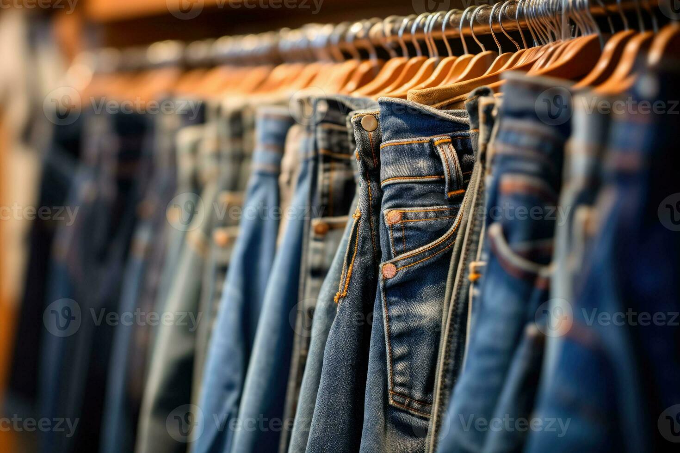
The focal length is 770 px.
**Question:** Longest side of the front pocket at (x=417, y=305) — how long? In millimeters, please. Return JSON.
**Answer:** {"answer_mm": 210}

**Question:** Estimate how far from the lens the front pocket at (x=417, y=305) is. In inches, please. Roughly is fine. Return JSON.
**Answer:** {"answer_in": 31}

